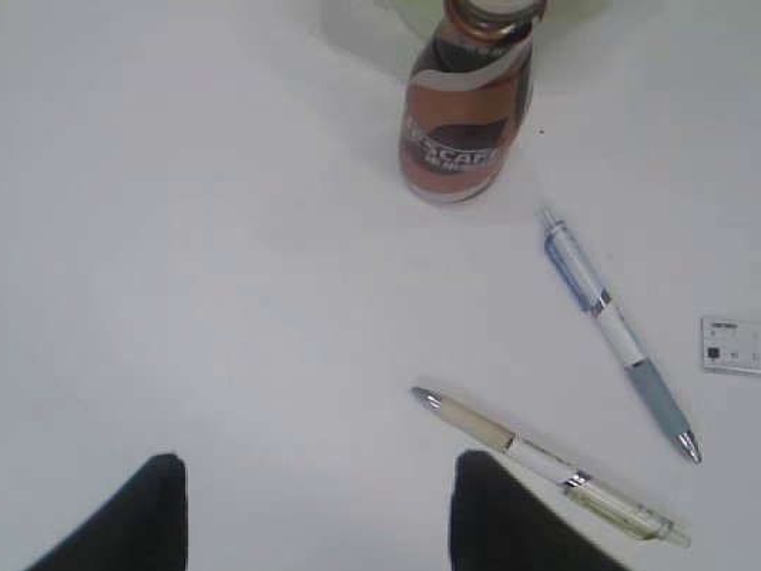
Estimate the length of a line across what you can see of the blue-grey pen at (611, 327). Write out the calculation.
Real size ≈ 14.7 cm
Opposite edges: (540, 213), (695, 462)
Size in the image = sqrt((695 - 540)^2 + (462 - 213)^2) = 293 px
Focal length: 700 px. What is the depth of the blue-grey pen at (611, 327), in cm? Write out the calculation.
Depth = focal length * real size / size in the image = 700 * 14.7 / 293 = 35.1 cm
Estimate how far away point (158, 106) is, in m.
0.413
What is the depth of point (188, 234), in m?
0.393
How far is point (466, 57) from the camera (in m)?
0.271
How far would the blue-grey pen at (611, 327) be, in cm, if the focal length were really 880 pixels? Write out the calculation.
Depth = focal length * real size / size in the image = 880 * 14.7 / 293 = 44.2 cm
